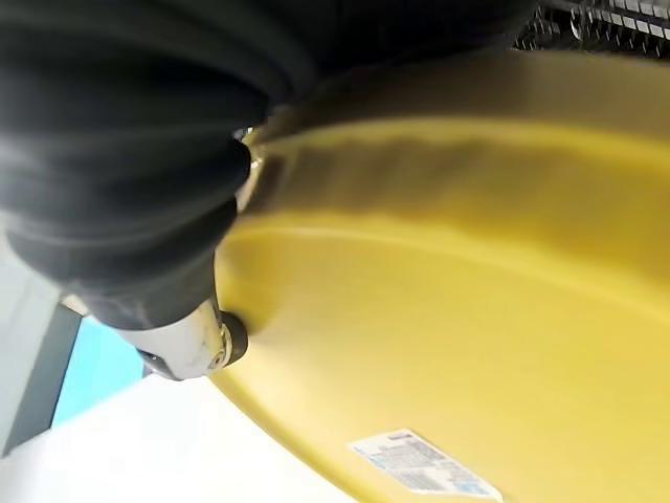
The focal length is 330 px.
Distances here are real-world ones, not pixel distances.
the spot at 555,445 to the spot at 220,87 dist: 4.7 in
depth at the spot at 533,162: 2.0 in
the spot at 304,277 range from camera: 3.5 in
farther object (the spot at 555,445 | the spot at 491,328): the spot at 555,445
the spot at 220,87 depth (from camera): 2.1 in
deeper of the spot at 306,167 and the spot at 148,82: the spot at 306,167
